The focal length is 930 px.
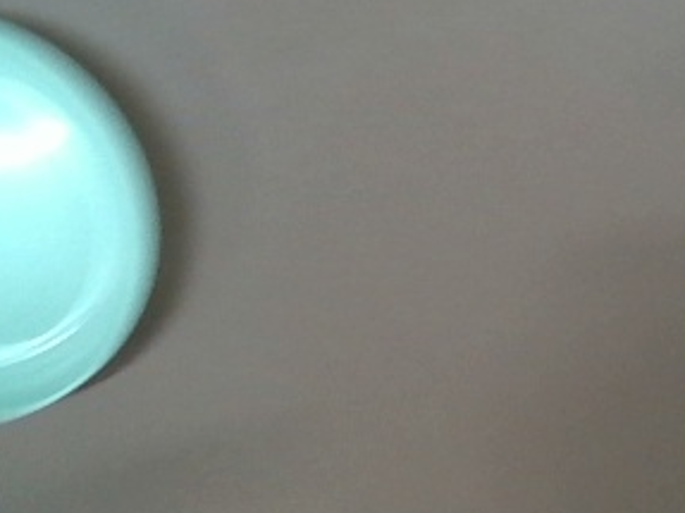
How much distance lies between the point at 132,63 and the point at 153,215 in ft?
0.246

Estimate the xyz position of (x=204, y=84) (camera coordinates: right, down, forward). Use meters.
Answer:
(-0.066, -0.084, 0.467)

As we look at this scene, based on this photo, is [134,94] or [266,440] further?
[266,440]

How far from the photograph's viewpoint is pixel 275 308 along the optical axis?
1.600 ft

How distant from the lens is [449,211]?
18.44 inches

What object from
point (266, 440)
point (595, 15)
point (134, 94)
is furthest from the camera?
point (266, 440)

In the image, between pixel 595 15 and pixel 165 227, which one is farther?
pixel 165 227

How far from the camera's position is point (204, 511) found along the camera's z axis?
516 millimetres

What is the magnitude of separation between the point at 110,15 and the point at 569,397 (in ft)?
0.984

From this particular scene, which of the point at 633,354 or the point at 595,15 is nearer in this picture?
the point at 595,15

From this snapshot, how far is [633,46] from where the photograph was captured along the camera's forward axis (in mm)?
443

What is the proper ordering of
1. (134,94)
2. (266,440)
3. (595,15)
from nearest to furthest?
(595,15) → (134,94) → (266,440)

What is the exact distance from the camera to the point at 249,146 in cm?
47.2

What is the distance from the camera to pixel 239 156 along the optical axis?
1.552ft

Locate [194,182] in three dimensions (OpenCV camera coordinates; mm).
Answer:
(-72, -37, 478)

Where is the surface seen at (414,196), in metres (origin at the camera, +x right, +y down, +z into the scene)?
(0.037, -0.030, 0.469)

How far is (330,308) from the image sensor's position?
19.10 inches

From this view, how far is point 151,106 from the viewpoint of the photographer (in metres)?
0.472

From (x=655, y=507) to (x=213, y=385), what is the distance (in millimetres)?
250

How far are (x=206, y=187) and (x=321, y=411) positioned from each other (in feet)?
0.430

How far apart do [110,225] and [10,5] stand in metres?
0.114

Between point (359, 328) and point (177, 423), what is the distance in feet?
0.362

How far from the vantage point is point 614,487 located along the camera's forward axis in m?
0.492
